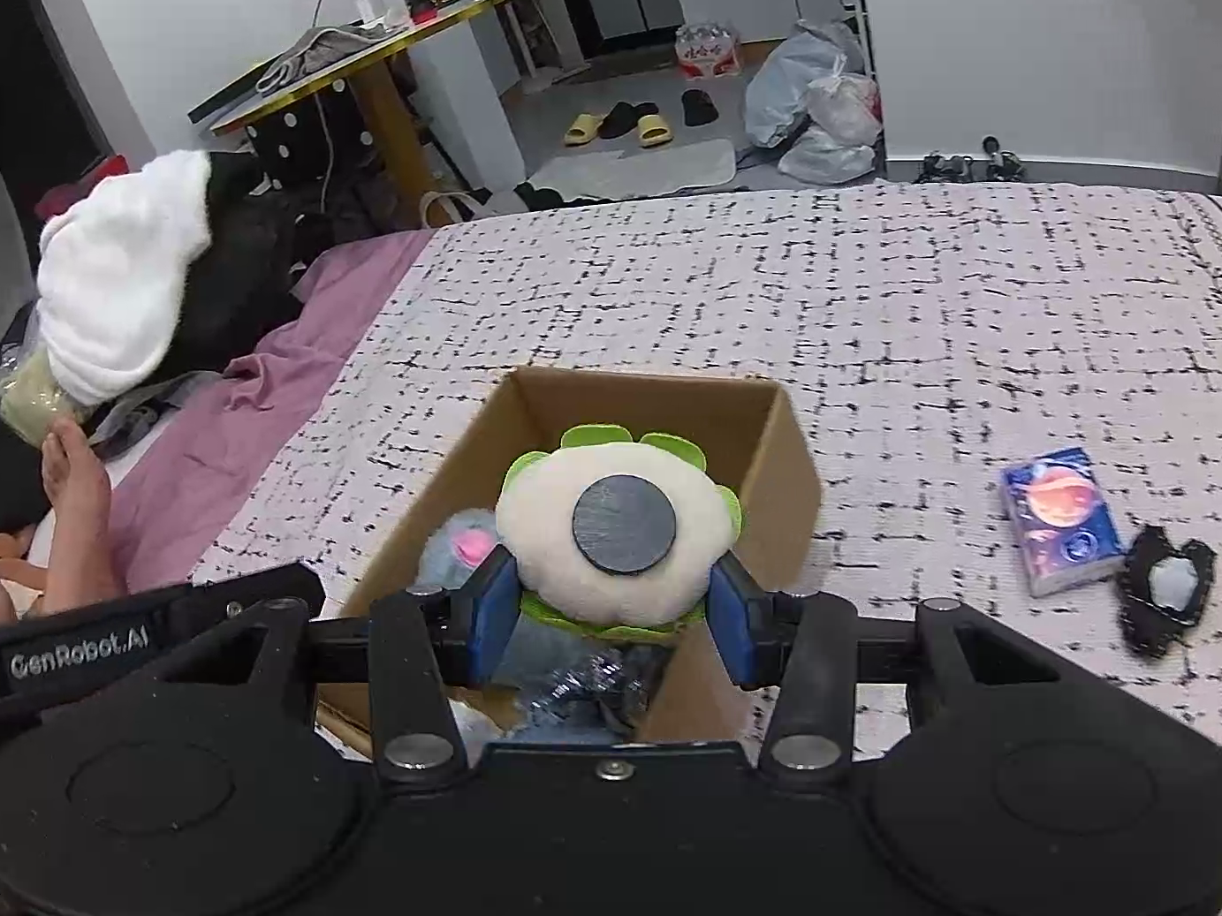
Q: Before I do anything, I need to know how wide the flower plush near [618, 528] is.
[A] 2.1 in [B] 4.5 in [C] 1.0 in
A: A
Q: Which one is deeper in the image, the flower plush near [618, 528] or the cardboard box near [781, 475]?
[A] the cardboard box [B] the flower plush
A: A
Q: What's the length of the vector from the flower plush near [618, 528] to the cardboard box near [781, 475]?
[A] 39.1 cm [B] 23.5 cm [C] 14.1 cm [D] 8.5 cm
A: C
